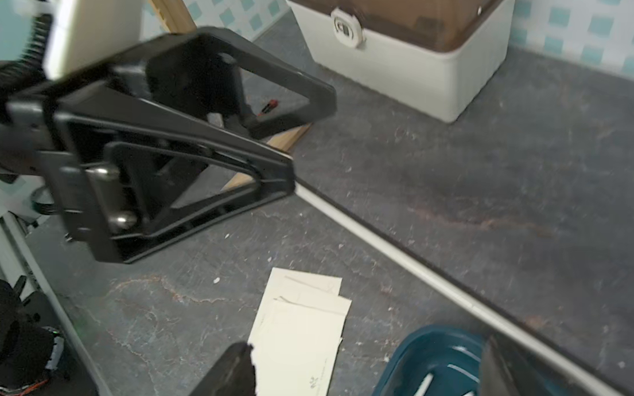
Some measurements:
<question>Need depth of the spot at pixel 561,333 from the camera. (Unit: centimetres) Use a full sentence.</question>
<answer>The spot at pixel 561,333 has a depth from the camera of 37.7 cm.</answer>
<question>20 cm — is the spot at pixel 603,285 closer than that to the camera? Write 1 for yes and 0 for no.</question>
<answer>0</answer>
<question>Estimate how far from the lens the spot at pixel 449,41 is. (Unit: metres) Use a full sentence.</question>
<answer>The camera is separated from the spot at pixel 449,41 by 0.428 m.</answer>
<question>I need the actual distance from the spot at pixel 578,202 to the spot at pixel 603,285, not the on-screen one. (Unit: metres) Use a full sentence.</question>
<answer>A string stretched from the spot at pixel 578,202 to the spot at pixel 603,285 would measure 0.096 m.</answer>
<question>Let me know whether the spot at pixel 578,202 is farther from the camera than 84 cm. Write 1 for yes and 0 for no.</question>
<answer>0</answer>
